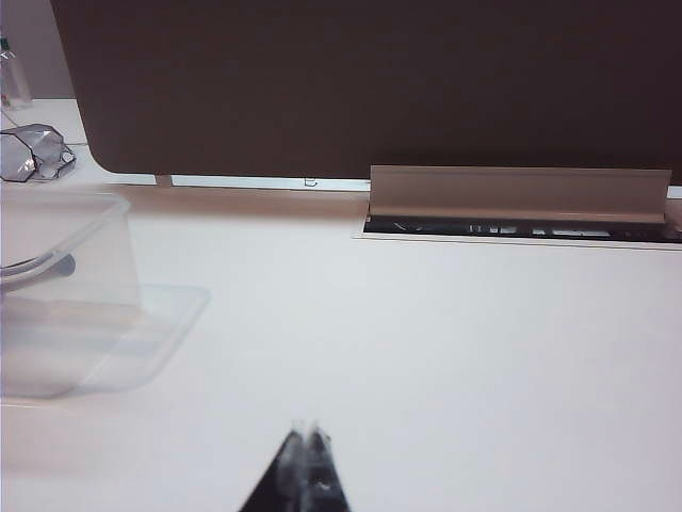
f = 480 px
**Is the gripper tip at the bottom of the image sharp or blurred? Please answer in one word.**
Blurred.

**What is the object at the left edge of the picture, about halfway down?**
It is a clear plastic container.

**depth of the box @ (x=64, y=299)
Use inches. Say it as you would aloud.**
fourteen inches

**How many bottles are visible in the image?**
One bottle.

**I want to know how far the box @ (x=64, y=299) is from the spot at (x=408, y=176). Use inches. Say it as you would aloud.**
sixteen inches

